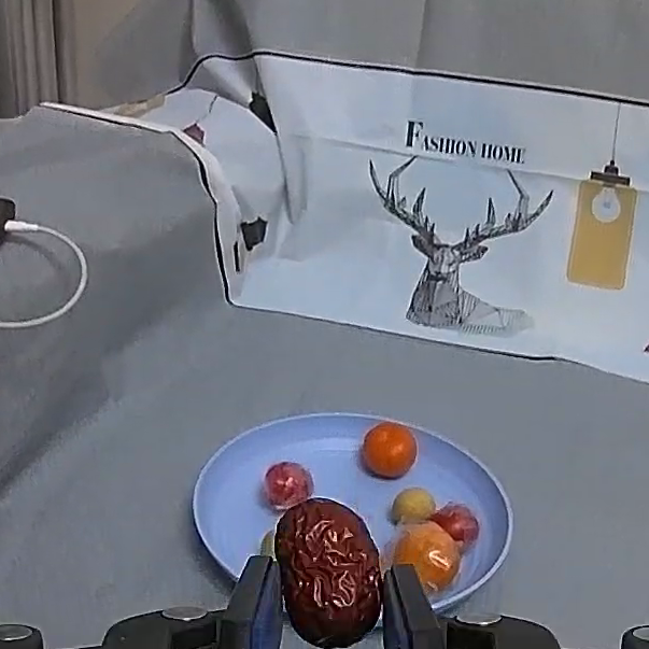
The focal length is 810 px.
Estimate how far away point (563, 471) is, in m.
0.566
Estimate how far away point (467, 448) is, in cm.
58.6
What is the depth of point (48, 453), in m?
0.536
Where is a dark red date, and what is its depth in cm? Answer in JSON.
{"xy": [326, 552], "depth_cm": 14.1}
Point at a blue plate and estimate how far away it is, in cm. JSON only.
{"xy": [230, 508], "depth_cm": 50.2}
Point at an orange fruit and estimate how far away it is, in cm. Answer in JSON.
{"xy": [434, 547], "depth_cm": 44.7}
